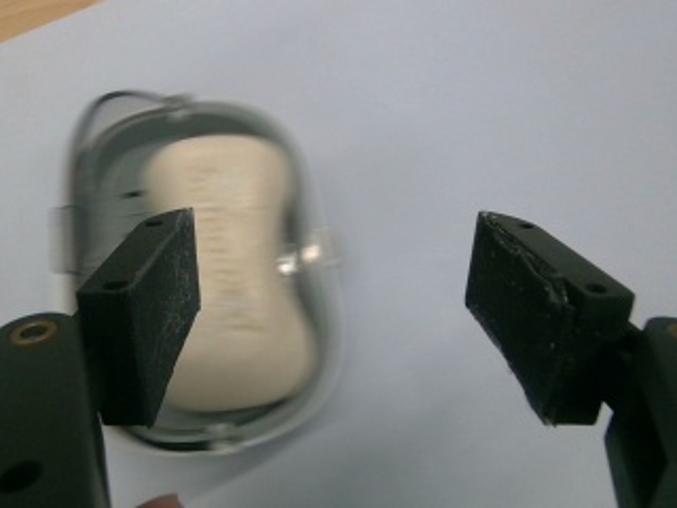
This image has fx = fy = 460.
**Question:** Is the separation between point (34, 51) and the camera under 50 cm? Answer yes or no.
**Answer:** Yes

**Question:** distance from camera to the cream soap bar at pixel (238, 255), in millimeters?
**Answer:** 157 mm or so.

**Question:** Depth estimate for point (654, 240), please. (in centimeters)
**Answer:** The depth is 21.5 cm.

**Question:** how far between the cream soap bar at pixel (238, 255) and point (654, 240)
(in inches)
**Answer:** Just about 7.3 in.

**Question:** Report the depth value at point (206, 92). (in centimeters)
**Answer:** The camera is 22.2 cm from point (206, 92).

